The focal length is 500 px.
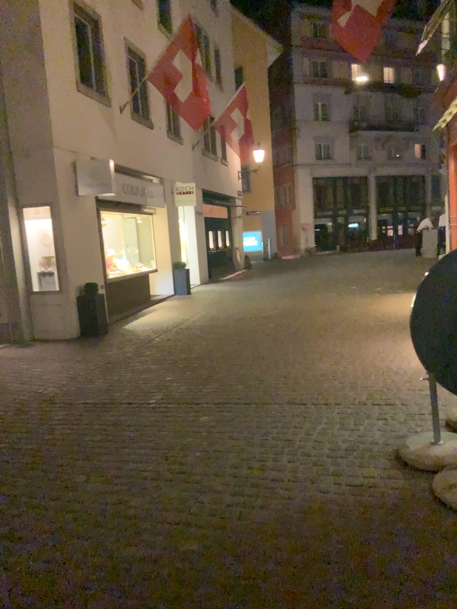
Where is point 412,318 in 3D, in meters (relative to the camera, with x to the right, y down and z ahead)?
(1.11, 0.13, 3.05)

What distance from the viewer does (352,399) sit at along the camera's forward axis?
13.9ft

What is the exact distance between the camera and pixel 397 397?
412 cm

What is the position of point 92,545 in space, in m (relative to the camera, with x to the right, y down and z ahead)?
(-0.71, 1.29, 2.64)

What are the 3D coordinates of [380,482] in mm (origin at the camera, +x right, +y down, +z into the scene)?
(871, 1052, 2867)

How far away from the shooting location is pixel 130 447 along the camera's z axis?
3.87 m

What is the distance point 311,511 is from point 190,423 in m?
1.74

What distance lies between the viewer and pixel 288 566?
2277 millimetres

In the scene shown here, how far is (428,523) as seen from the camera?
2457 millimetres

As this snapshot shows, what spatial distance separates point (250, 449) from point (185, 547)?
1127 mm

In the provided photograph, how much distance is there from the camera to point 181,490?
3.10m

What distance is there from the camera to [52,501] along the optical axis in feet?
10.4

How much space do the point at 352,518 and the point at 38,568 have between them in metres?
1.59

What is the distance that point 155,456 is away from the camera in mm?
3641

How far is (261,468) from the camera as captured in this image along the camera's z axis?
325 cm
